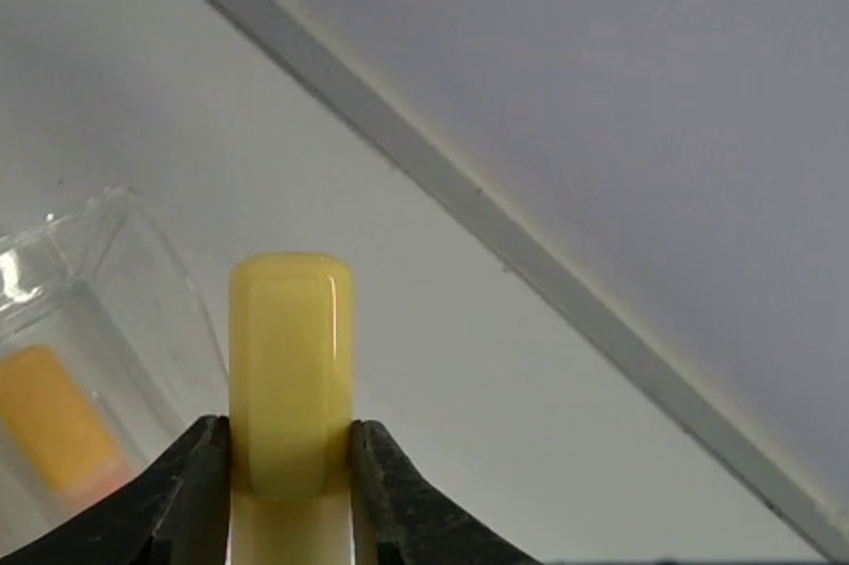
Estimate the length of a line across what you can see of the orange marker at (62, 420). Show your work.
Physical size ~ 2.5 cm
Edges: (21, 450), (90, 401)
Apparent size = sqrt((90 - 21)**2 + (450 - 401)**2) = 85 px
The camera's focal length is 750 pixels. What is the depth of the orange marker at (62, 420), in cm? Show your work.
Distance from the camera = focal length * physical size / apparent size = 750 * 2.5 / 85 = 22.1 cm
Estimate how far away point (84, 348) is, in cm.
25.2
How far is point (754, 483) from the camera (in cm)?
40.3
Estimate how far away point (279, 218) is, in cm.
29.9
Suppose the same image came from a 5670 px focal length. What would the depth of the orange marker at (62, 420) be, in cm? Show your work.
Distance from the camera = focal length * physical size / apparent size = 5670 * 2.5 / 85 = 166.8 cm
